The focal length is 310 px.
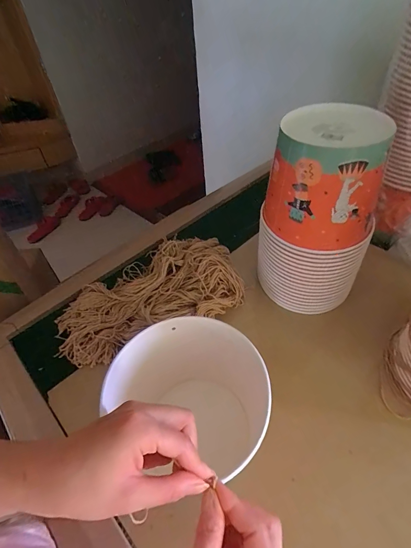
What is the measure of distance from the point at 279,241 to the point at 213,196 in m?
0.348

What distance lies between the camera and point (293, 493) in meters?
0.342

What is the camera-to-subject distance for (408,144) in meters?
0.457

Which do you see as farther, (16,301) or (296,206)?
(16,301)

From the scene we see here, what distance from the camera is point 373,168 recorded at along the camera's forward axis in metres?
0.340

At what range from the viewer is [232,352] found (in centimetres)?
38.9

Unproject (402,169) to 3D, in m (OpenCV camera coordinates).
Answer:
(0.307, -0.163, 0.479)

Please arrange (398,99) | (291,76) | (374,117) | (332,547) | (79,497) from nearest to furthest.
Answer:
(79,497) < (332,547) < (374,117) < (398,99) < (291,76)

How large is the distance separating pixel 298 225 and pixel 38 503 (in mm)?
362

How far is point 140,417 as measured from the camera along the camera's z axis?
21.6cm

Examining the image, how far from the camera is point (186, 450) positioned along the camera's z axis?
0.227m

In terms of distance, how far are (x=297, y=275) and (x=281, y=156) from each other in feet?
0.568

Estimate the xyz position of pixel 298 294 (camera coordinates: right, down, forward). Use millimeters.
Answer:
(146, 32, 484)

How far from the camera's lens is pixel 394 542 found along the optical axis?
0.992ft

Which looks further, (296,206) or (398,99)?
(398,99)

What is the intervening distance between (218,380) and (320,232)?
0.766 feet

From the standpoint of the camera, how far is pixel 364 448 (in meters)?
0.362

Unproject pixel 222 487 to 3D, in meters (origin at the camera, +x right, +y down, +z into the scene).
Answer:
(0.013, 0.158, 0.229)

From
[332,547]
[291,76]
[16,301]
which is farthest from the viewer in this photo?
[291,76]

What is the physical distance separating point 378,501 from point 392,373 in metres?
0.158

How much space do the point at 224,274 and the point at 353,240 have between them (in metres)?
0.200

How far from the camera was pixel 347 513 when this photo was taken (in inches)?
12.69
